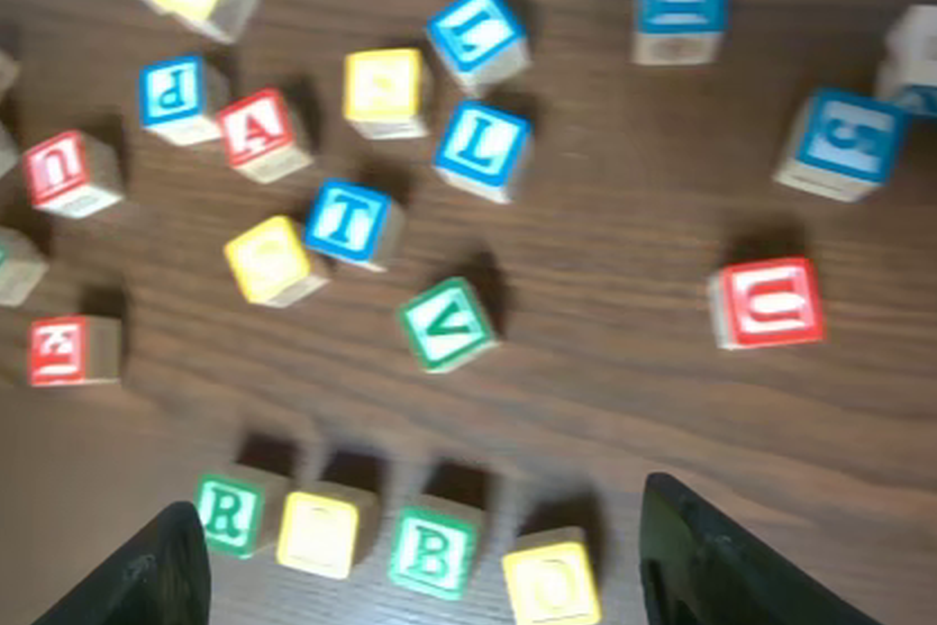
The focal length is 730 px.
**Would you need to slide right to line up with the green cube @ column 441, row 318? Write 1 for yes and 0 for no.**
1

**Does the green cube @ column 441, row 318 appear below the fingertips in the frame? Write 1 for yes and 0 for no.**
0

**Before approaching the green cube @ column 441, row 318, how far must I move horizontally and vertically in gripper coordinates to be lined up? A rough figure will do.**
right by 1 centimetre and down by 6 centimetres

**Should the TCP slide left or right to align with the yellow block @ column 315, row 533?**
left

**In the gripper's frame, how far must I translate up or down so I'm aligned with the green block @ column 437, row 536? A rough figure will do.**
down by 14 centimetres

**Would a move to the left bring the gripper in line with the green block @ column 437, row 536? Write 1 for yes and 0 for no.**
0

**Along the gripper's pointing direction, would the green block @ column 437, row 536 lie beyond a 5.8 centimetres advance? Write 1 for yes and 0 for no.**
1

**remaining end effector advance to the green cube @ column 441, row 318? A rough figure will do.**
19 centimetres

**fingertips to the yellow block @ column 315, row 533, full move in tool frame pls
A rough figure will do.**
left by 4 centimetres, down by 14 centimetres and forward by 15 centimetres

